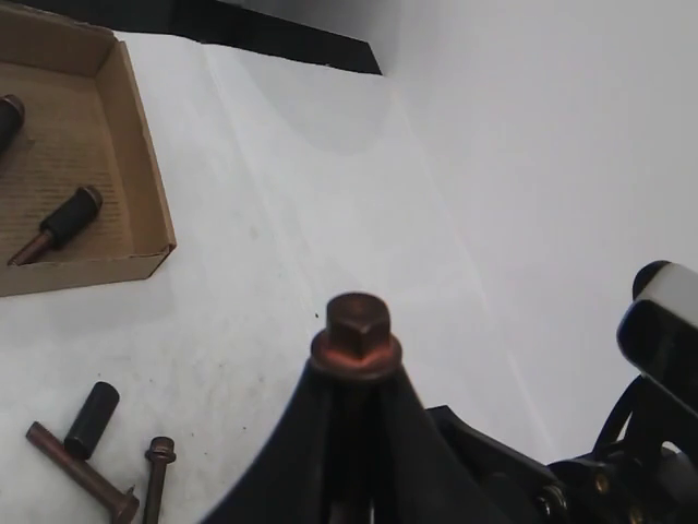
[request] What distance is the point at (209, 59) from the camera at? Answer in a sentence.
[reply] The camera depth at the point at (209, 59) is 51.4 cm.
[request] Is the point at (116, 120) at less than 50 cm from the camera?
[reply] Yes
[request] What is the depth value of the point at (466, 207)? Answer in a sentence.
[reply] In camera coordinates, the point at (466, 207) has a depth of 64.1 cm.
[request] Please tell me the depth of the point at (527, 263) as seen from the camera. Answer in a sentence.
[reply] The point at (527, 263) has a depth from the camera of 59.1 cm.
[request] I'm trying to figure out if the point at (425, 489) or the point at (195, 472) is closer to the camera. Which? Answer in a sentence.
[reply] Comparing the point at (425, 489) with the point at (195, 472), the nearer to the camera is the point at (425, 489).
